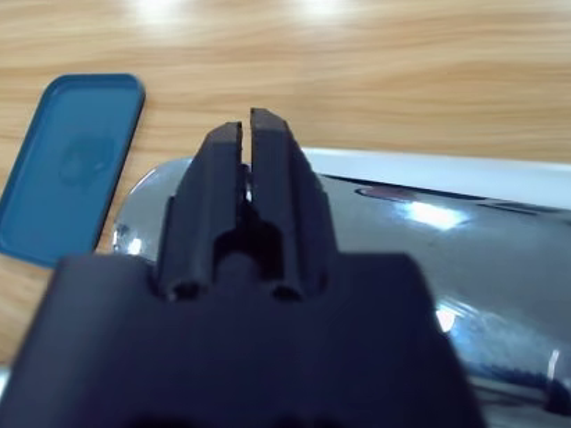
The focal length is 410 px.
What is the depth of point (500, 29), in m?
0.336
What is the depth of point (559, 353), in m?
0.089
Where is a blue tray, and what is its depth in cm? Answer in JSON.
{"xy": [65, 167], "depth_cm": 48.7}
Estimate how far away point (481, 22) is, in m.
0.345
